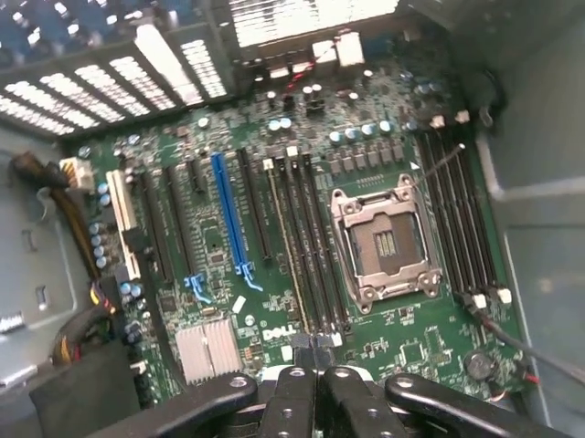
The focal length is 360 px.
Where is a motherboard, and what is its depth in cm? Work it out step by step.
Pixel: (317, 205)
Edges: (120, 291), (488, 204)
Apparent span = sqrt((488 - 120)**2 + (291 - 204)**2) = 378 px
Physical span ~ 30.5 cm
Distance from the camera = focal length * physical span / apparent span = 360 * 30.5 / 378 = 29.0 cm
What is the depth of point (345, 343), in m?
0.290
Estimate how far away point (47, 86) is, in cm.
20.8
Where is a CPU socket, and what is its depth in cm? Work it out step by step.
Pixel: (385, 242)
Edges: (373, 193), (397, 295)
Apparent span = sqrt((397 - 373)**2 + (295 - 193)**2) = 105 px
Physical span ~ 8.4 cm
Distance from the camera = focal length * physical span / apparent span = 360 * 8.4 / 105 = 28.8 cm
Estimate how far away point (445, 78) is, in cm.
29.4
